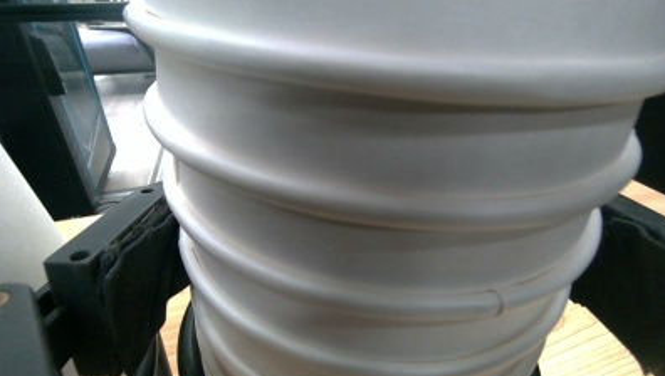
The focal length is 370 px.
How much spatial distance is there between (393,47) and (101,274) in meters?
0.059

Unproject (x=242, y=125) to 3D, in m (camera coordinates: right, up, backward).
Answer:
(-0.011, 0.007, -0.043)

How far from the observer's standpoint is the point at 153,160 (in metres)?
1.955

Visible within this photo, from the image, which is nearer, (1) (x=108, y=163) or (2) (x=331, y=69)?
(2) (x=331, y=69)

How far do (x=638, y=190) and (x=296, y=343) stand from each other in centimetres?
52.2

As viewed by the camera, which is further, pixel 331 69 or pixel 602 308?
pixel 602 308

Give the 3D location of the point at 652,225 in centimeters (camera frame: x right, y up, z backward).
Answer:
(5.9, -0.7, -6.8)

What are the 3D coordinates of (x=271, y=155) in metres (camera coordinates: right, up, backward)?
(-0.007, 0.004, -0.043)

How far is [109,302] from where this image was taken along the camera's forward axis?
0.205 ft

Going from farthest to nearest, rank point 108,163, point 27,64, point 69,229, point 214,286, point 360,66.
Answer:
point 108,163 → point 27,64 → point 69,229 → point 214,286 → point 360,66

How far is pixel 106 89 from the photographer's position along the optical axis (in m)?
3.105

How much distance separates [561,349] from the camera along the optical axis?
0.249 metres

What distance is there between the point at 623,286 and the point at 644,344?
0.011m

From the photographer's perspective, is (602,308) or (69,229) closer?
(602,308)

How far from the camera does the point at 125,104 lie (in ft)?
9.029

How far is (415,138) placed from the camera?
1.53 inches

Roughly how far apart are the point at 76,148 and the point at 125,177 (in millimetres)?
492

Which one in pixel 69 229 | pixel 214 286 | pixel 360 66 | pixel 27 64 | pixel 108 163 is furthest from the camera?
pixel 108 163

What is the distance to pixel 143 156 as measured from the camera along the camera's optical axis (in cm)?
199.1

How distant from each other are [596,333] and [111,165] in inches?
77.99

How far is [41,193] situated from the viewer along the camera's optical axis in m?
1.221

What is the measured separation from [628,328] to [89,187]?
5.452 feet

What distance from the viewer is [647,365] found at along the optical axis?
0.229 ft
